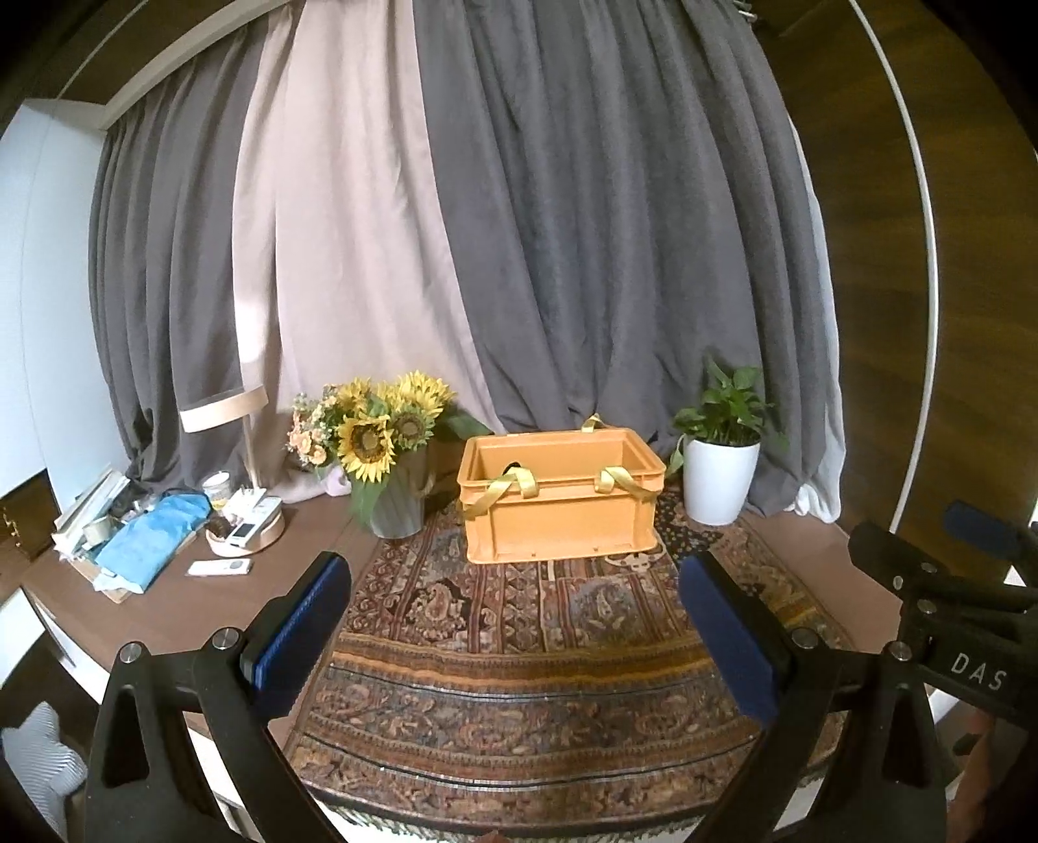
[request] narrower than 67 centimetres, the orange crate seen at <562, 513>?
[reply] Yep
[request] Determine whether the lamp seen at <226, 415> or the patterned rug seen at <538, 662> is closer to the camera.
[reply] The patterned rug
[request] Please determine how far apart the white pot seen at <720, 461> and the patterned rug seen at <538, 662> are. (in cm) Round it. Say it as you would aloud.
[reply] Forty-two centimetres
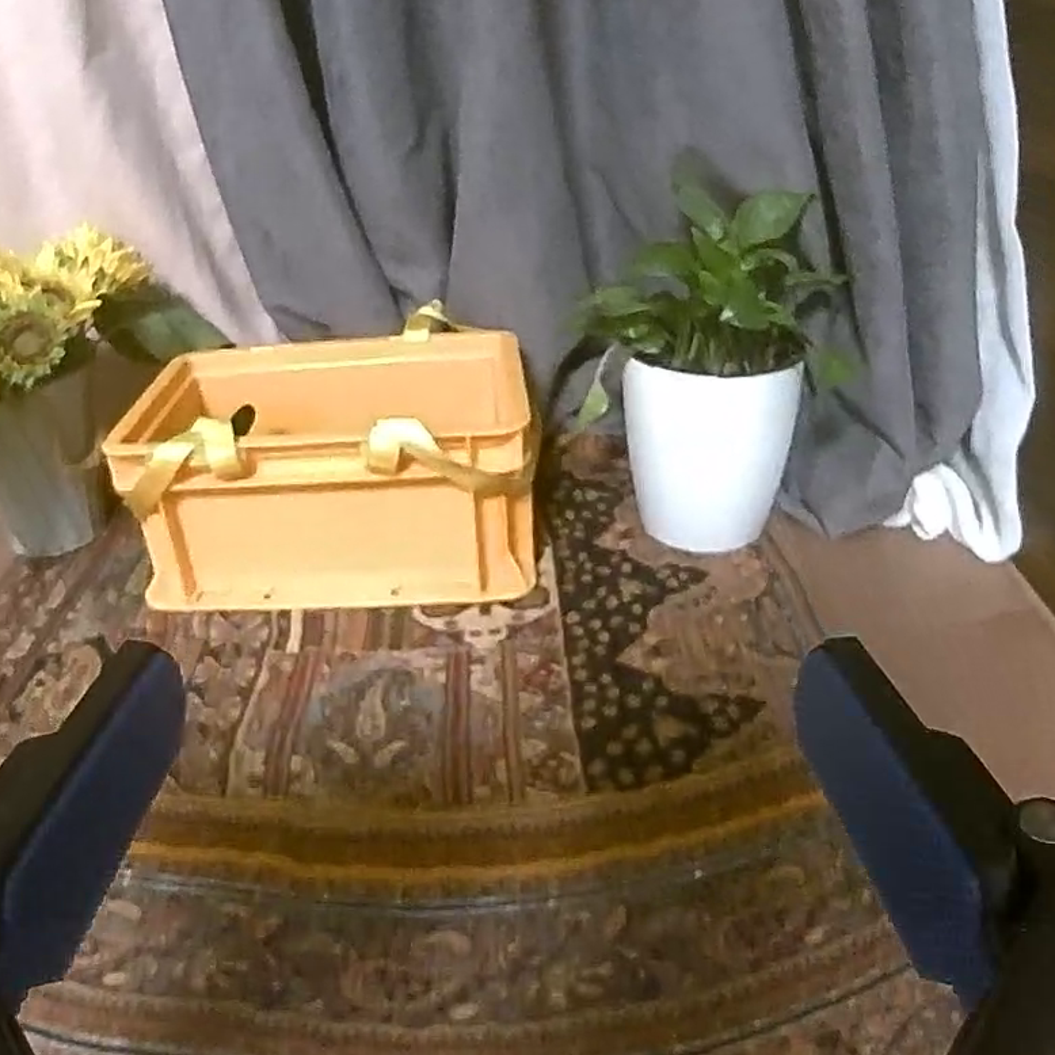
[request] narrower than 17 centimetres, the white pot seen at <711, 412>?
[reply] Yep
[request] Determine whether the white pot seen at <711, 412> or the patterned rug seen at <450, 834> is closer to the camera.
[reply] The patterned rug
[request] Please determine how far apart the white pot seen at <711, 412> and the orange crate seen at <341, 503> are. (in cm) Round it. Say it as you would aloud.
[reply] Twenty-seven centimetres
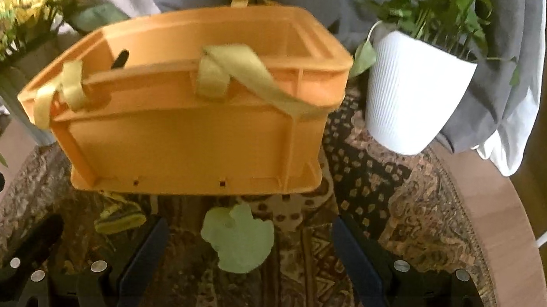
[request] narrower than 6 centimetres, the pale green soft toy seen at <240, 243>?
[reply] Yep
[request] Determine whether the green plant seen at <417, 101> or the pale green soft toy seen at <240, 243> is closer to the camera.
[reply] The pale green soft toy
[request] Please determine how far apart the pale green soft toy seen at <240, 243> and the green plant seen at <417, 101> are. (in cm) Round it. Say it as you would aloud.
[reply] Twenty-four centimetres
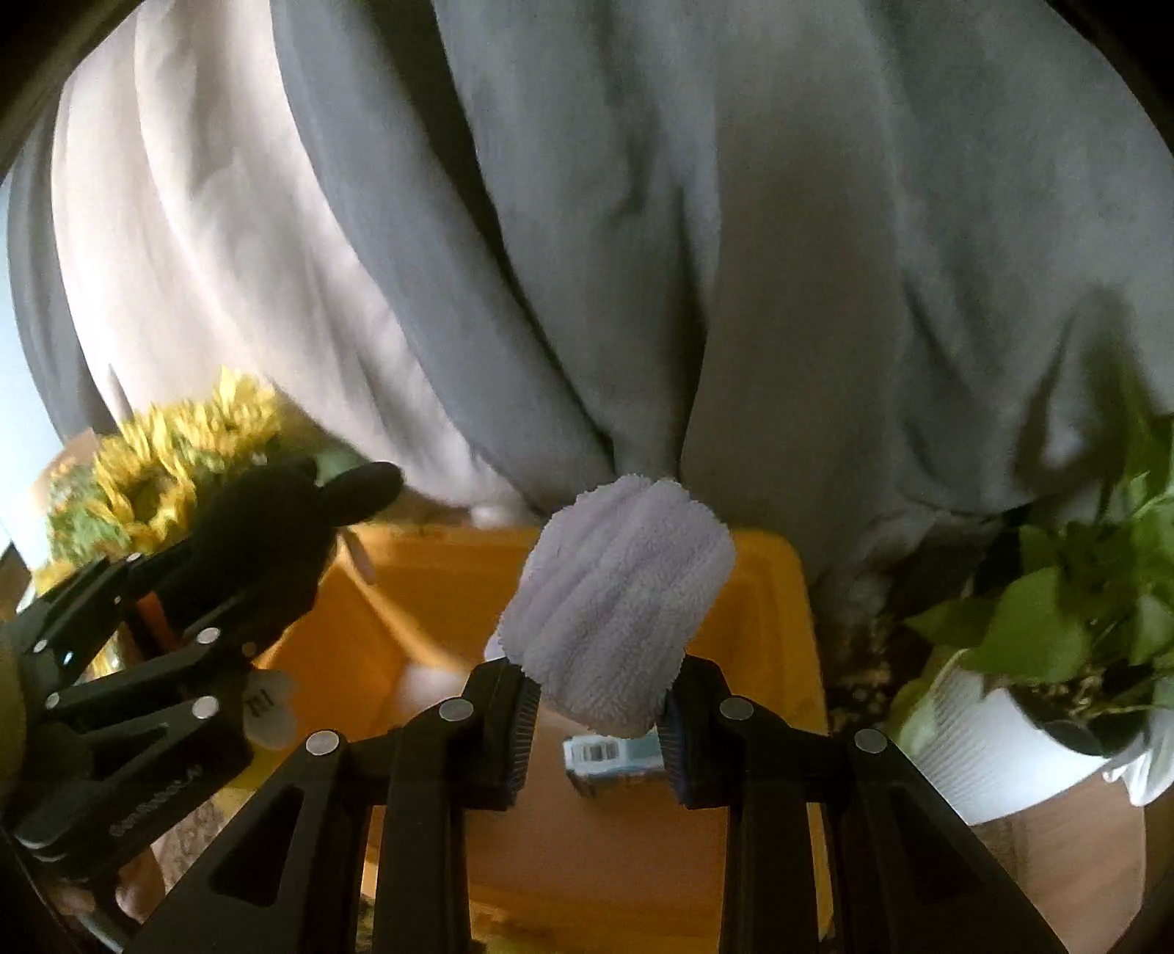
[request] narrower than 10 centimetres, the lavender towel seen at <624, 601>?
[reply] Yep
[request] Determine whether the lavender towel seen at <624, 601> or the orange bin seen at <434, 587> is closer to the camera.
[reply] The lavender towel
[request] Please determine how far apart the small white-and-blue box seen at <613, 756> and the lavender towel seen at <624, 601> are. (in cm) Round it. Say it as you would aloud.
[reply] Sixteen centimetres
